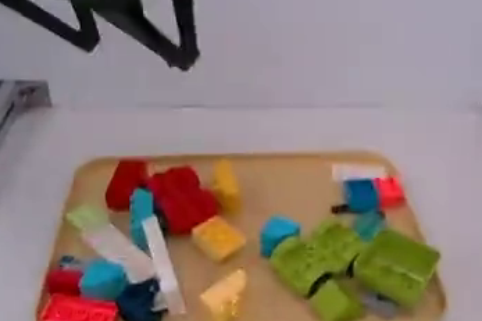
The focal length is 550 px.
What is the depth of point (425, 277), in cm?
49.2
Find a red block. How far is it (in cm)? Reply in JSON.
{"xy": [78, 316], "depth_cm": 48.3}
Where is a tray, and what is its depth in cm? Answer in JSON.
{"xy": [293, 186], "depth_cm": 64.3}
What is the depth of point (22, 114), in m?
0.744
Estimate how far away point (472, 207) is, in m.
0.635
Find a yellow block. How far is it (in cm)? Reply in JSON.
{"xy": [222, 298], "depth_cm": 47.8}
